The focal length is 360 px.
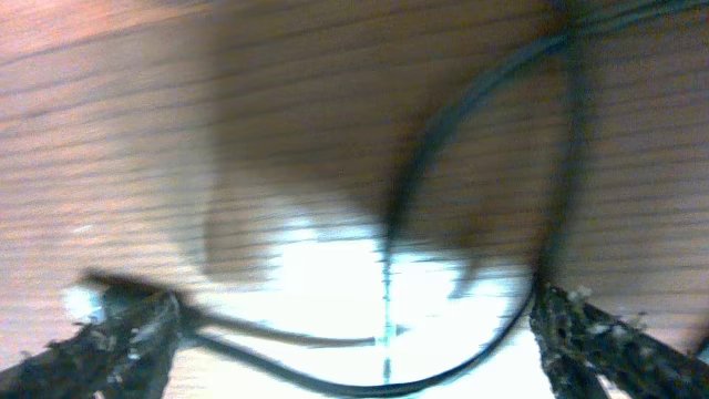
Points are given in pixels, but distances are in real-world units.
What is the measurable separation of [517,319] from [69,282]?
142 mm

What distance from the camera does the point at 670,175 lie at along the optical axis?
80 millimetres

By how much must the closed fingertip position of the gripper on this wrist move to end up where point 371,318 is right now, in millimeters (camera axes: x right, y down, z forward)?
(6, 0, 10)

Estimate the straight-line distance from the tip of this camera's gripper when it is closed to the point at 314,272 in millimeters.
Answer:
19

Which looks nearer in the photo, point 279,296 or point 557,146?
point 557,146

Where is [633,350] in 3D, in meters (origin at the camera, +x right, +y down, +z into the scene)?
(0.054, 0.029, 0.068)

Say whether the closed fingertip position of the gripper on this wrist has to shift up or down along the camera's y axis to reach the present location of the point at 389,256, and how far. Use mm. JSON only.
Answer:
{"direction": "up", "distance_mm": 19}

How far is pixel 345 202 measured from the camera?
9.5cm

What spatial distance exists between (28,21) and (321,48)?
3.15 inches

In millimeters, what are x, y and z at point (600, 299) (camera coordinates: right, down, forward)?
(64, 26, 91)

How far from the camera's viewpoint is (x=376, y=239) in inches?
3.81

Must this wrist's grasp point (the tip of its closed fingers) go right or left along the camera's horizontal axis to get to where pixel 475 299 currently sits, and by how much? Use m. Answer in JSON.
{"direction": "right", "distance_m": 0.034}

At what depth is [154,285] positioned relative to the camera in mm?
114

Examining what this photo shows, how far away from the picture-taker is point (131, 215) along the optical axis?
10.8 cm

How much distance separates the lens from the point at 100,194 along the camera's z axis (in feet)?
0.352

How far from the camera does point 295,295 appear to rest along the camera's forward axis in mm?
106

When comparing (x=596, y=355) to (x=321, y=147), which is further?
(x=321, y=147)

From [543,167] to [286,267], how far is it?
7.2cm

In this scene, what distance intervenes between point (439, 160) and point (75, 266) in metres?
0.120

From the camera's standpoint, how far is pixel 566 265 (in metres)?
0.090

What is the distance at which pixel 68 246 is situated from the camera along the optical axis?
11.6 cm

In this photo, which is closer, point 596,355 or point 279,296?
point 596,355

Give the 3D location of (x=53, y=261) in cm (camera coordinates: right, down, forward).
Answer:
(-9.9, 2.1, 11.8)

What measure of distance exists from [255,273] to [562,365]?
0.270 ft

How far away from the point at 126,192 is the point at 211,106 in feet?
0.128
